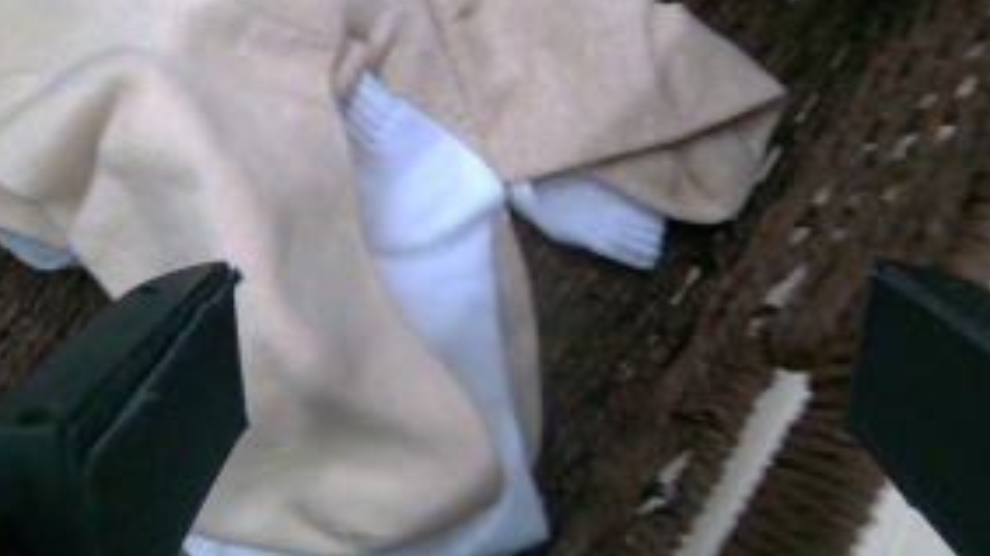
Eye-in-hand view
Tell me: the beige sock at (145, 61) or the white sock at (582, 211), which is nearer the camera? the beige sock
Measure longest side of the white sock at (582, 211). about 0.047 metres
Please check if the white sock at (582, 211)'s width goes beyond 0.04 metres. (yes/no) no
